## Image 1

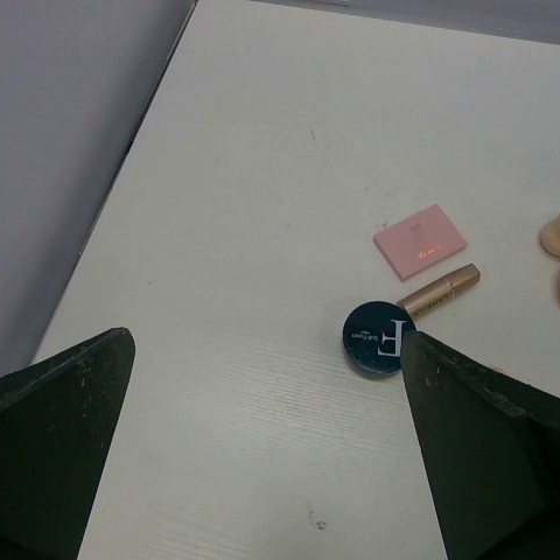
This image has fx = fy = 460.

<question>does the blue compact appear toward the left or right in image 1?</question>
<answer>right</answer>
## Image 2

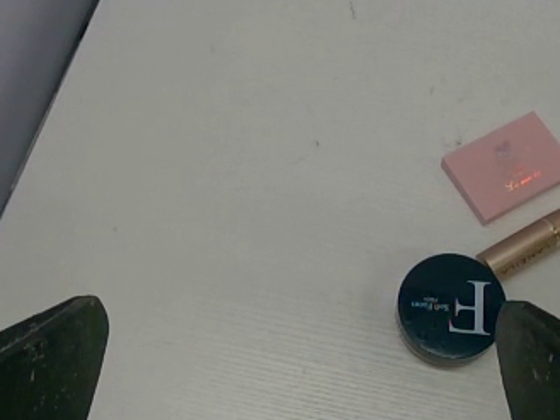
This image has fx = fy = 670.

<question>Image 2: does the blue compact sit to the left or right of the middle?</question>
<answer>right</answer>
